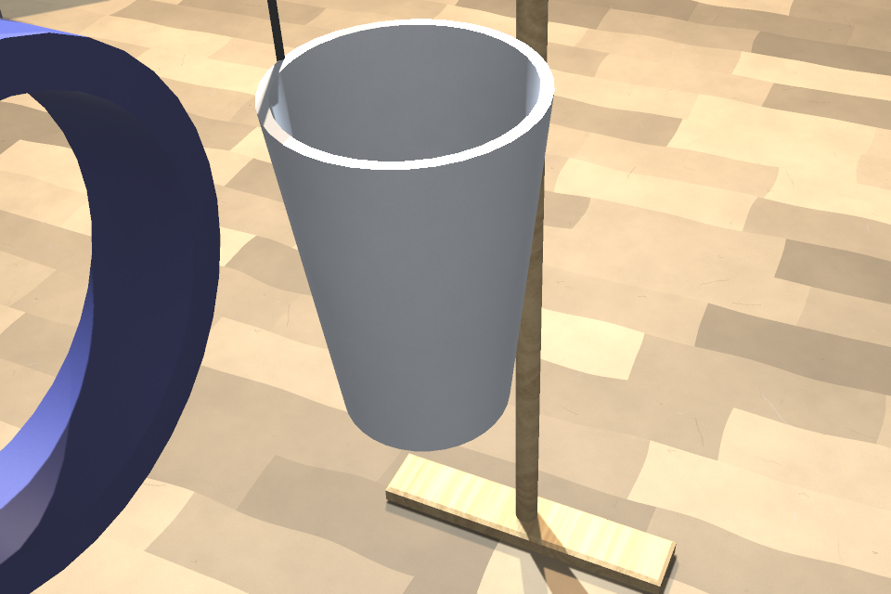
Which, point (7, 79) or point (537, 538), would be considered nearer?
point (7, 79)

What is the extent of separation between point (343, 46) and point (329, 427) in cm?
42.8

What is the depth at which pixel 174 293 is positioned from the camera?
0.659 ft

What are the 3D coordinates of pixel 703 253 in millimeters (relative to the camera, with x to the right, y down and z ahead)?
(187, -31, 777)

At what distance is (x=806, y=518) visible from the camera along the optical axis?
1.954ft

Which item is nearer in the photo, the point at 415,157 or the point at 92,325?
the point at 92,325

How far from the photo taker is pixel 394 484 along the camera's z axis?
611 millimetres

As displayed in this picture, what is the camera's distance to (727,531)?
59.1cm

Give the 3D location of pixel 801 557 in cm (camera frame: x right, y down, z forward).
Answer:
(19.1, 13.9, 57.6)

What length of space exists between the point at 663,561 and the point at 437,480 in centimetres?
13.2

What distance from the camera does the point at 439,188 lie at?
219 mm

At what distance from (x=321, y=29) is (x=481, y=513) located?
2.082 ft

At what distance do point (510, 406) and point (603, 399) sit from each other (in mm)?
58

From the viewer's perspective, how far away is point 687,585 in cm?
56.6

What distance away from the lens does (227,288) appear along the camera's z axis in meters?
0.770

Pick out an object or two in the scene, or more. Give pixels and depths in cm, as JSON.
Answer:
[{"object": "cup", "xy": [413, 227], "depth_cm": 22.6}]

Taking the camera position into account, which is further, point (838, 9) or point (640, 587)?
point (838, 9)

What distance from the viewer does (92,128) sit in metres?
0.186
